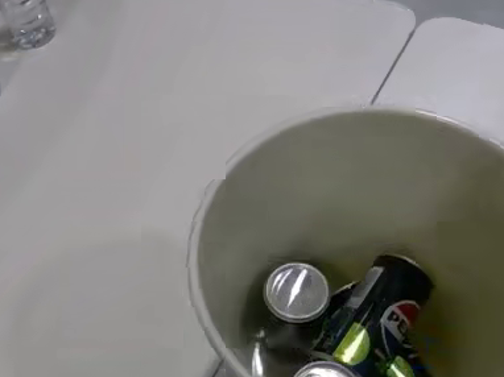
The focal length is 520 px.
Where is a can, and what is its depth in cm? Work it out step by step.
Pixel: (376, 320)
Opposite edges: (346, 365), (415, 264)
Apparent size = sqrt((415 - 346)**2 + (365 - 264)**2) = 122 px
Physical size ~ 9.8 cm
Distance = focal length * physical size / apparent size = 520 * 9.8 / 122 = 41.8 cm
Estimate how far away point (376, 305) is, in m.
0.403
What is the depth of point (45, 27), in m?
0.750
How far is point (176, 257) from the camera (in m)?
0.563
